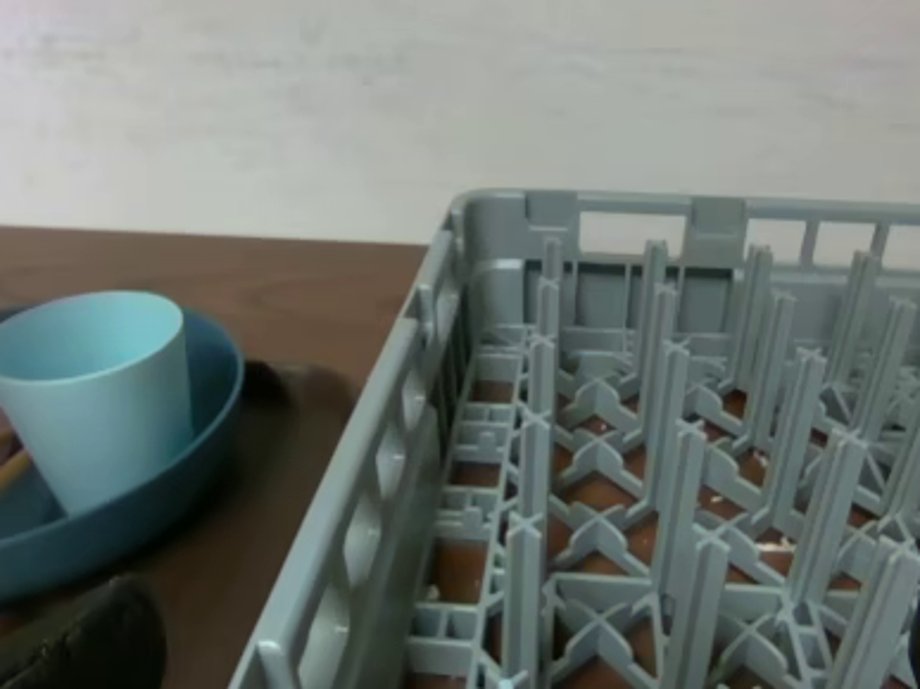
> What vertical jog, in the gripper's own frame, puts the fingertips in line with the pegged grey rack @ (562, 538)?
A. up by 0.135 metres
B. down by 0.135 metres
B
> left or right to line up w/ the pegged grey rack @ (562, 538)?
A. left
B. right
B
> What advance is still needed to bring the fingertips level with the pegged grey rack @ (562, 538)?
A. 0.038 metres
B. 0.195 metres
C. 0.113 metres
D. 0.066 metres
B
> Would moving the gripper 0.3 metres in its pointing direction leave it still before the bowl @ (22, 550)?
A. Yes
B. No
B
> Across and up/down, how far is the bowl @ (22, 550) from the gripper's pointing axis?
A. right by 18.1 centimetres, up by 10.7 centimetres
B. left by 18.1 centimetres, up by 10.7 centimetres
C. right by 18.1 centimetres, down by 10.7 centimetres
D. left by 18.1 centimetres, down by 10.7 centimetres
D
